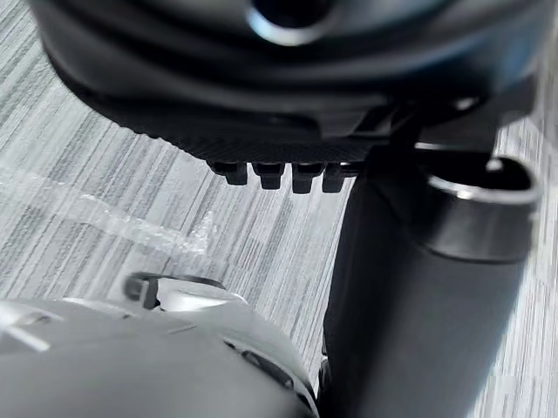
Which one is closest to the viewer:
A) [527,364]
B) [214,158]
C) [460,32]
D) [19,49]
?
[460,32]

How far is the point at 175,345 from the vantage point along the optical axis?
0.405ft

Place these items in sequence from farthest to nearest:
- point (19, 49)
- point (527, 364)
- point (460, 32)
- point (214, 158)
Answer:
point (527, 364)
point (19, 49)
point (214, 158)
point (460, 32)

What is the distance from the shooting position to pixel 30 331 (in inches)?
4.72

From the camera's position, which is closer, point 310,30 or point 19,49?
point 310,30

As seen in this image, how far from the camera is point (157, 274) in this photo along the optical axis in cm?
55.6

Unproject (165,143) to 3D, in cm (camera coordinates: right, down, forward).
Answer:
(-28.4, -18.0, 59.0)

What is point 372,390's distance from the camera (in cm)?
5.2

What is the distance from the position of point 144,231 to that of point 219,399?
547 mm

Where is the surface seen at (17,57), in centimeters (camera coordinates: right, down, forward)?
(-54.6, -32.9, 49.8)

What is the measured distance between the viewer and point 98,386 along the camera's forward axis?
7.3 centimetres

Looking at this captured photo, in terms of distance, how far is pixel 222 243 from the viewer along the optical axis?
24.29 inches

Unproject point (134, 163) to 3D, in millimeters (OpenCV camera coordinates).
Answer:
(-336, -128, 562)

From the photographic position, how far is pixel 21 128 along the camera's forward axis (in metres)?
0.491

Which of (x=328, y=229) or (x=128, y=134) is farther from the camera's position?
(x=328, y=229)

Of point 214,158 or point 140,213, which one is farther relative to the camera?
point 140,213

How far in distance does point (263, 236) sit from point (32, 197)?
46.3cm

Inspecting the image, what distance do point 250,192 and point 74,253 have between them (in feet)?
1.245

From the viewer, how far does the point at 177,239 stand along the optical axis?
57.9 cm

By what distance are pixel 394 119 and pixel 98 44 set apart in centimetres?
4.9

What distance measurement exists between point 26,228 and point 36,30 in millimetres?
414

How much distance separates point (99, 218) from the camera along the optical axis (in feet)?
1.731

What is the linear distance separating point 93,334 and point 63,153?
0.566 m
